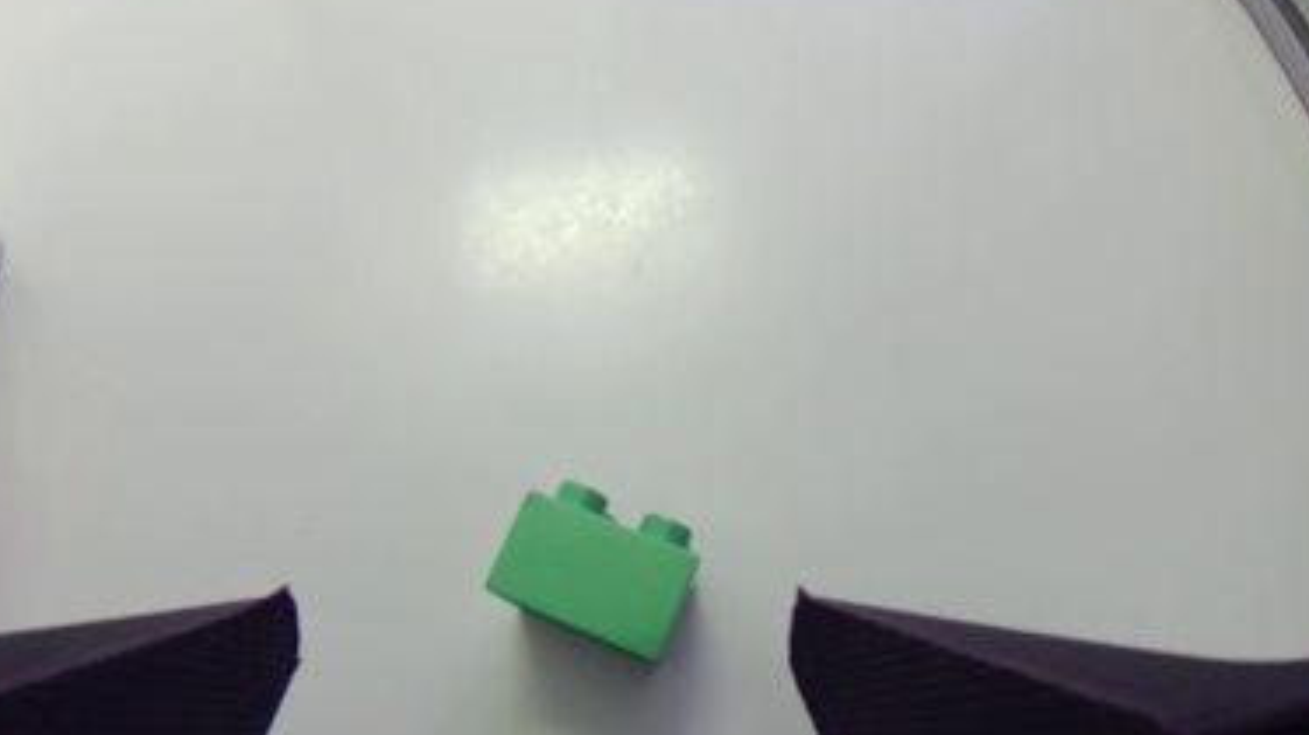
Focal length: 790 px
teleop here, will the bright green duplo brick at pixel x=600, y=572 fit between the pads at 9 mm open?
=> no
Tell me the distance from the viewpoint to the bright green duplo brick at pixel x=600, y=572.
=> Looks like 5.1 in.
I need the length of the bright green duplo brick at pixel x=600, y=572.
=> About 1.3 in.
